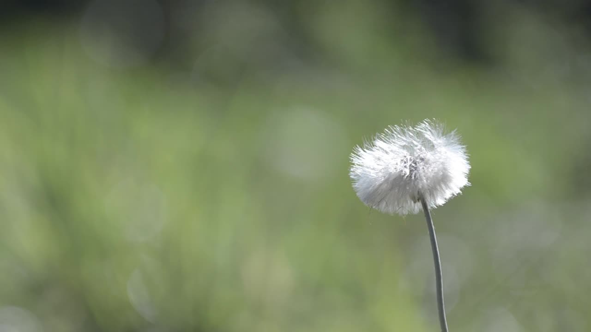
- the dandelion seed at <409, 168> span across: 37 mm
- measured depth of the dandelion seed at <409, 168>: 284 mm
